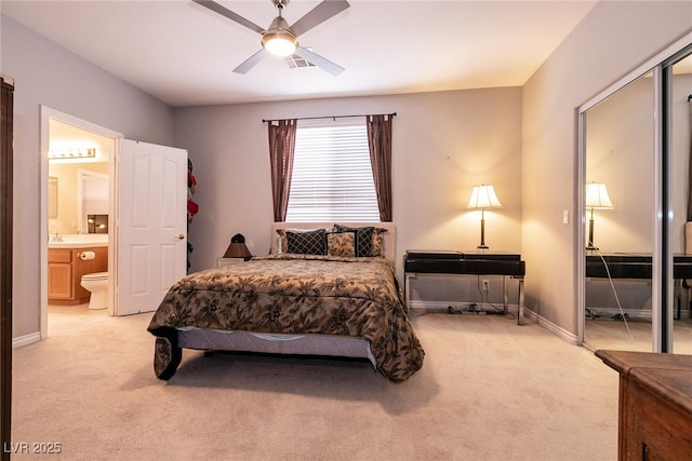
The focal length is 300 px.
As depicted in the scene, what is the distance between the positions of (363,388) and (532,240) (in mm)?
2787

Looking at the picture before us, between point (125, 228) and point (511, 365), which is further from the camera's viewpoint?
point (125, 228)

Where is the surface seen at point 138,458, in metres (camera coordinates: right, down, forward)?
(-0.92, 1.01, 1.34)

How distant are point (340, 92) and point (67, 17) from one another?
270 centimetres

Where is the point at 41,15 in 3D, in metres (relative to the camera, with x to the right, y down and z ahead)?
(-2.59, -1.83, 2.58)

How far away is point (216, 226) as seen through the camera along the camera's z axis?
443 cm

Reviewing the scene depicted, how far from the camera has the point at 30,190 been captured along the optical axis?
108 inches

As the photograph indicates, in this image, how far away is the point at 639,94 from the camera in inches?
83.0

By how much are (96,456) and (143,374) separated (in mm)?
818

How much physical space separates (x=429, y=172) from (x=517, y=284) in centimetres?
180

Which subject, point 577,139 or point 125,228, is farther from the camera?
point 125,228

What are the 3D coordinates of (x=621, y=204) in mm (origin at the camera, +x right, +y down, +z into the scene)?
(2071, -195, 2285)

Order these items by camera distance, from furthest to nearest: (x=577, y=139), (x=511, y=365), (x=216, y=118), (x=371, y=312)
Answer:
(x=216, y=118), (x=577, y=139), (x=511, y=365), (x=371, y=312)

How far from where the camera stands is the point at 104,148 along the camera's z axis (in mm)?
4684

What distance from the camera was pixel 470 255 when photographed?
3.36 metres

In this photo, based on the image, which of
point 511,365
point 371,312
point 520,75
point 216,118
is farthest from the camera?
point 216,118

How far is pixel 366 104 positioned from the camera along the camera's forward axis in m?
4.11

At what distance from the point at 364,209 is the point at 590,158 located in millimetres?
2414

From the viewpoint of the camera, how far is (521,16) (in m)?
2.57

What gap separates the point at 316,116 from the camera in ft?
13.8

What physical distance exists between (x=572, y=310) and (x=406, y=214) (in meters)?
2.02

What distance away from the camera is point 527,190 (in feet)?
12.2

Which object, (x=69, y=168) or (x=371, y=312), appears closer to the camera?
(x=371, y=312)
